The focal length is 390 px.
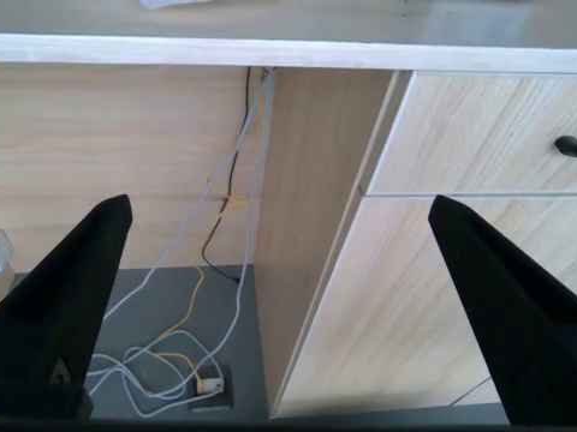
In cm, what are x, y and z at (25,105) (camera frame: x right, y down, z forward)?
(-52.9, -22.4, 76.8)

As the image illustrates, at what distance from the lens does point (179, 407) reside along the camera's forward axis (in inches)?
38.37

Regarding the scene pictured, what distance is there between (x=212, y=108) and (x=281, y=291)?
404 millimetres

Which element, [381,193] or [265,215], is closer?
[381,193]

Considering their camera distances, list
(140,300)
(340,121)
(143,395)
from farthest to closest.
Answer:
(140,300) → (143,395) → (340,121)

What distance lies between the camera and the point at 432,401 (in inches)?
34.44

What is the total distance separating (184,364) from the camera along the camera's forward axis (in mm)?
1033

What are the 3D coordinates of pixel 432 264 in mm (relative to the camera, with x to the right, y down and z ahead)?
(155, 54, 446)

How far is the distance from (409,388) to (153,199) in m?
0.721

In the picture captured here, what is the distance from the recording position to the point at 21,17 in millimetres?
206

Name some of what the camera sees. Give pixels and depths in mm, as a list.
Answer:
- drawer [495,132]: 300 mm

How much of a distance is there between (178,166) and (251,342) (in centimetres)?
52.4

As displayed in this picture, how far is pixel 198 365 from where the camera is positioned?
102.3 centimetres

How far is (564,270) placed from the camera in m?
0.473

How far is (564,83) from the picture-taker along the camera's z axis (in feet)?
0.880

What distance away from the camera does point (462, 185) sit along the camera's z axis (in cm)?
34.4

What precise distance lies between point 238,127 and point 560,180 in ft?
2.119

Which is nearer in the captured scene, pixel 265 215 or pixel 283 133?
pixel 283 133
